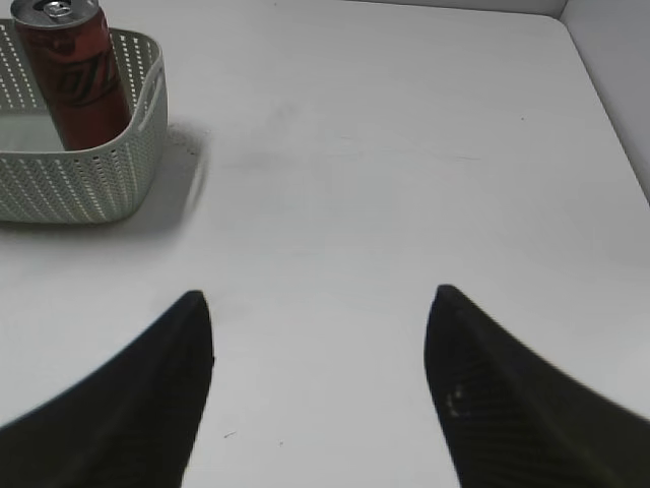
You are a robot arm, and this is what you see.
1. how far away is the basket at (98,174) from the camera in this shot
Its depth is about 33 centimetres.
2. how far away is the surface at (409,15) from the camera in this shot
Its depth is about 61 centimetres.
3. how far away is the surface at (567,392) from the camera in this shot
Its depth is about 8 centimetres.
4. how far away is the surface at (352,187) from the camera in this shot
Its depth is about 43 centimetres.
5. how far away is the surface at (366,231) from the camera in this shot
Its depth is about 40 centimetres.
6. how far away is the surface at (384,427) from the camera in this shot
Its depth is about 30 centimetres.
